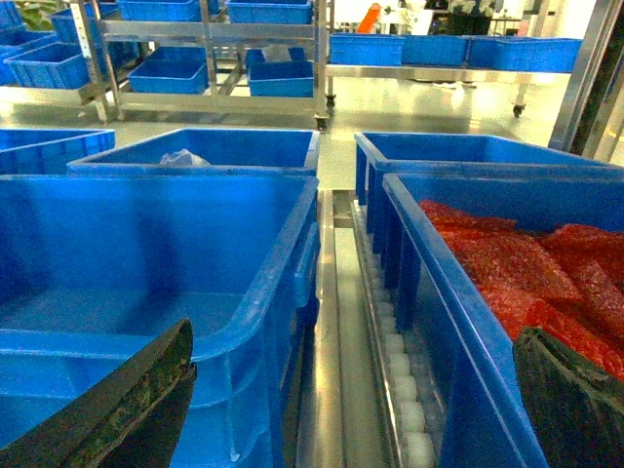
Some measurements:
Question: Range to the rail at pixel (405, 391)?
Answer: 0.398 meters.

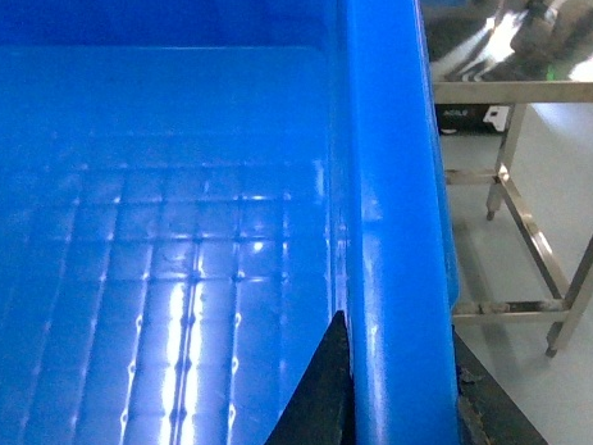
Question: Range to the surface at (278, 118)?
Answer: 0.292 meters.

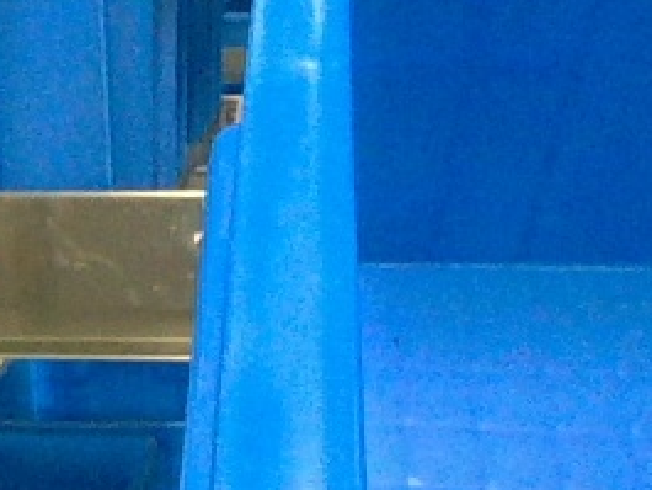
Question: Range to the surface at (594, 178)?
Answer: 0.306 meters.

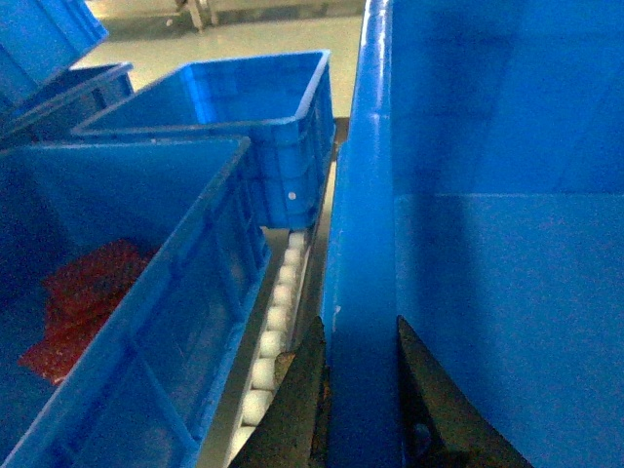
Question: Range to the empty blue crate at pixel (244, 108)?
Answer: 0.894 meters.

